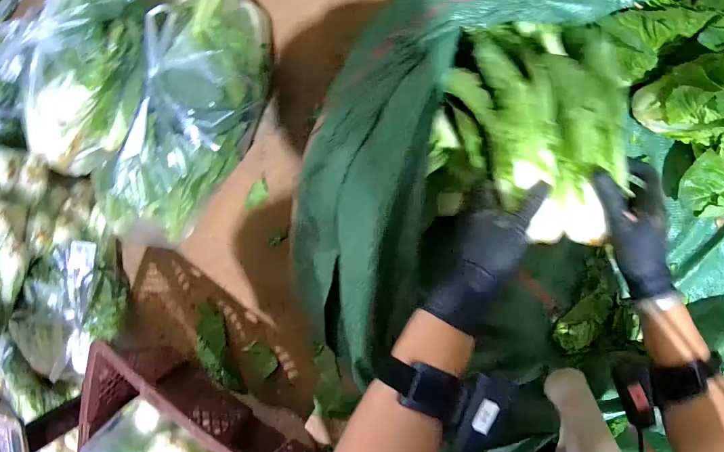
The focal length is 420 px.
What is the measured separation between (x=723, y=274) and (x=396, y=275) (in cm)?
51.0

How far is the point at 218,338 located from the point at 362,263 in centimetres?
39.4

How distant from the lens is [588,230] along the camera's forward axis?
33.7cm

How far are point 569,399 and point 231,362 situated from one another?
52.1 centimetres

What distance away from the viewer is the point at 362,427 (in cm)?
27.7

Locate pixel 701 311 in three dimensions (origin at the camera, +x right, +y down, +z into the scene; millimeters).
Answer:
(508, 115, 466)

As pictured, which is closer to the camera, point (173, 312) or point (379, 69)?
point (379, 69)

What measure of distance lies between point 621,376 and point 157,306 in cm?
70.2

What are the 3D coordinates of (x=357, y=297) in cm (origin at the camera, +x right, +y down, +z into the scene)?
(-0.5, 6.2, 35.9)

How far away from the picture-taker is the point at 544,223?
0.360 metres

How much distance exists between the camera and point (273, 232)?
0.605 meters

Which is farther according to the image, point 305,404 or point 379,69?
point 305,404

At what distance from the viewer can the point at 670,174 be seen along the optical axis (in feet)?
1.534

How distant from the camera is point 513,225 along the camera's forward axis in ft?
1.019

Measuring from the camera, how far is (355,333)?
0.366 metres

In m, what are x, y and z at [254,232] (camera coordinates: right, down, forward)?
(-0.162, 0.004, 0.612)

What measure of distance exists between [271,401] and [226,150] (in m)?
0.385

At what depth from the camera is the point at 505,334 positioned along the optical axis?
50.1cm

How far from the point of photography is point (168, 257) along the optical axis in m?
0.664

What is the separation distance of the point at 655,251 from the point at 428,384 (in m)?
0.227
